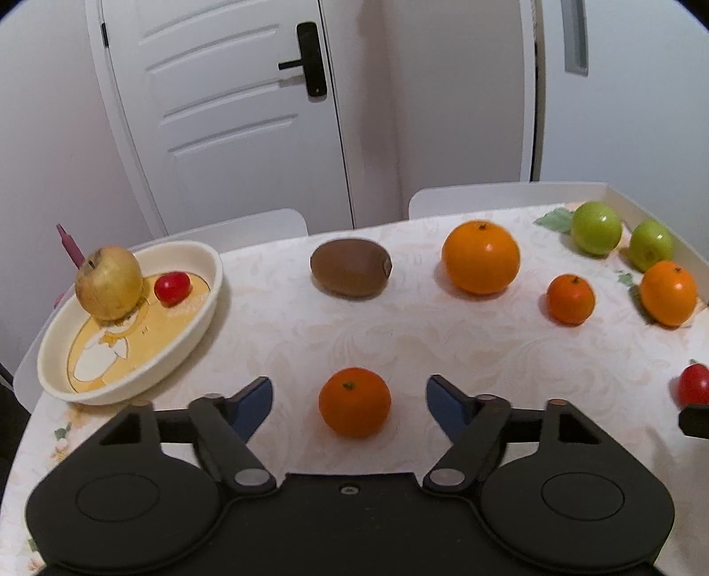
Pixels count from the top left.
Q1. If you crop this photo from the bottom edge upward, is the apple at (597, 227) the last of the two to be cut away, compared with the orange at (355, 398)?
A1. yes

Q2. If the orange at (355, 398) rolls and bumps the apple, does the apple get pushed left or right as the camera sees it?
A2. right

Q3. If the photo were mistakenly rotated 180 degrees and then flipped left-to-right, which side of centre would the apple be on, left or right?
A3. right

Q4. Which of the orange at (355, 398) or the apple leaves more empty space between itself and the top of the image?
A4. the orange

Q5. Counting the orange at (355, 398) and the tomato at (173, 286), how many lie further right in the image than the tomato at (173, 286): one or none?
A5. one

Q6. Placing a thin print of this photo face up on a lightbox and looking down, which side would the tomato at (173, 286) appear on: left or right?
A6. left

